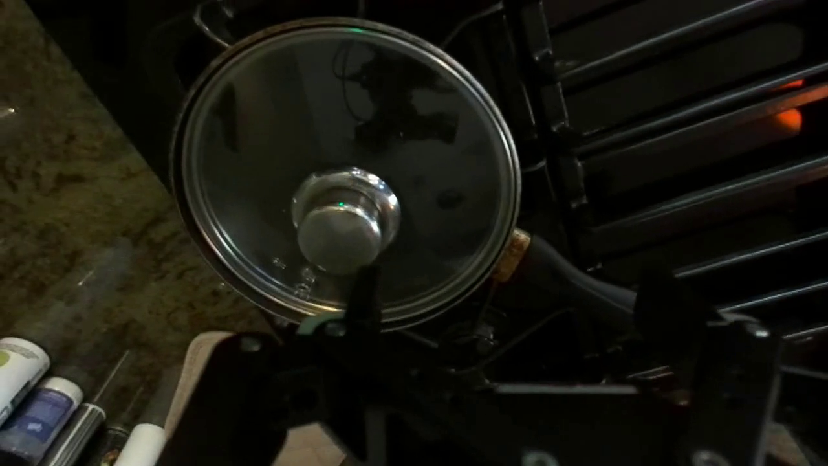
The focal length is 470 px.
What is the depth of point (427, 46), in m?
0.233
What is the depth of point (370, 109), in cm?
24.9
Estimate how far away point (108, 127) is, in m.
0.358
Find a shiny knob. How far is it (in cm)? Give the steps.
Position in the image: (346, 206)
Edge pixels: (297, 229), (399, 213)
Size in pixels = sqrt((399 - 297)^2 + (229 - 213)^2) = 103 px
Real size ≈ 5.6 cm
Depth = focal length * real size / size in pixels = 470 * 5.6 / 103 = 25.6 cm
